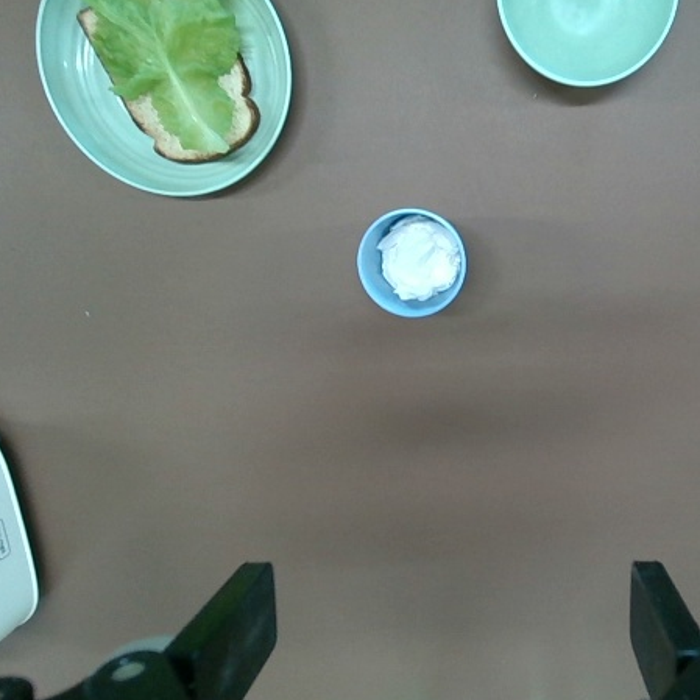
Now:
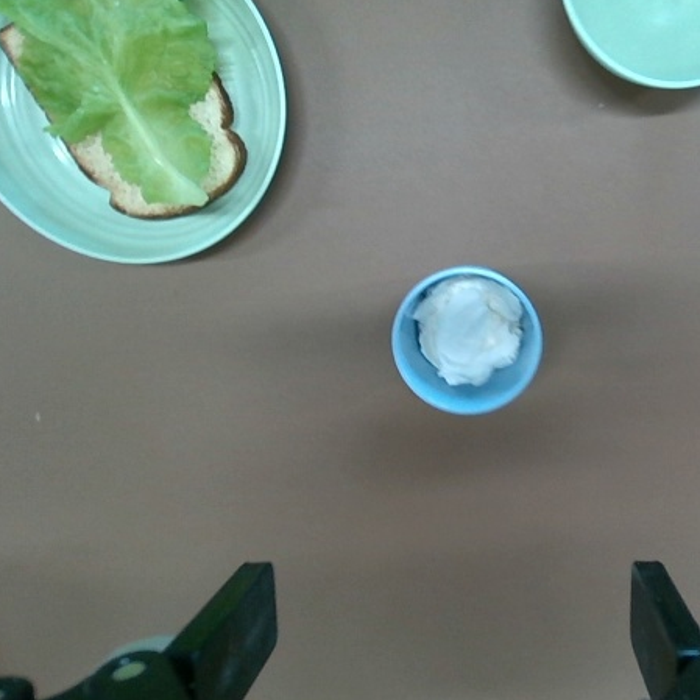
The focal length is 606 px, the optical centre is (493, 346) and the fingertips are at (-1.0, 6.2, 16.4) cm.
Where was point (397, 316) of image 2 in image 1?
[365, 245]
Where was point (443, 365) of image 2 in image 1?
[398, 286]
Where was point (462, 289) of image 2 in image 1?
[415, 229]
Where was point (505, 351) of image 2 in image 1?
[446, 278]
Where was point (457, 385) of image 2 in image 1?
[407, 300]
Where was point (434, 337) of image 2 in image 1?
[393, 265]
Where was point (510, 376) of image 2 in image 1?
[447, 296]
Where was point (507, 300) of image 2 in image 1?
[449, 239]
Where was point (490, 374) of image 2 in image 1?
[432, 294]
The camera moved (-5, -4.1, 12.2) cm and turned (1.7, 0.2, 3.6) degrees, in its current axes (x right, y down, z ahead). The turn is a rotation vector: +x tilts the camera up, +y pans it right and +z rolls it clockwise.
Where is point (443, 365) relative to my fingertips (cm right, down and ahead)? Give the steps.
Same point in image 1: (398, 286)
Lens distortion: small
Corrected for the turn = (398, 286) rotated by (-1.7, -0.2, -3.6) degrees = (393, 310)
Parallax in y = 310 − 365 = -55 px
Pixels from centre = 310 − 346 = -36 px
Depth = (focal length × move down − pixels from centre × move ahead) ÷ parallax = (606 × (-4.1) − (-36) × 12.2) ÷ (-55) = (-2484.6 − (-439.2)) ÷ (-55) = -2045.4 ÷ (-55) = 37.2 cm
Right of the camera = (x − centre x) × depth ÷ focal length = (443 − 493) × 37.2 ÷ 606 = -3.1 cm
Down from the camera = (y − centre y) × depth ÷ focal length = (365 − 346) × 37.2 ÷ 606 = 1.2 cm
From the fingertips = (right, down, depth) − fingertips = (-3.1, 1.2, 37.2) − (-1.0, 6.2, 16.4) = (-2.1, -5.0, 20.8) cm
Is that point where the fingertips would close? no
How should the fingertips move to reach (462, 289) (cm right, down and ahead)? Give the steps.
Same point in image 1: (415, 229)
Lens distortion: small
Corrected for the turn = (415, 229) rotated by (-1.7, -0.2, -3.6) degrees = (407, 253)
Parallax in x = 407 − 462 = -55 px
Pixels from centre = 407 − 493 = -86 px
Depth = (focal length × move right − pixels from centre × move ahead) ÷ parallax = (606 × (-5) − (-86) × 12.2) ÷ (-55) = (-3030 − (-1049.2)) ÷ (-55) = -1980.8 ÷ (-55) = 36.0 cm
Right of the camera = (x − centre x) × depth ÷ focal length = (462 − 493) × 36.0 ÷ 606 = -1.8 cm
Down from the camera = (y − centre y) × depth ÷ focal length = (289 − 346) × 36.0 ÷ 606 = -3.4 cm
From the fingertips = (right, down, depth) − fingertips = (-1.8, -3.4, 36.0) − (-1.0, 6.2, 16.4) = (-0.8, -9.6, 19.6) cm
Is that point where the fingertips would close? no
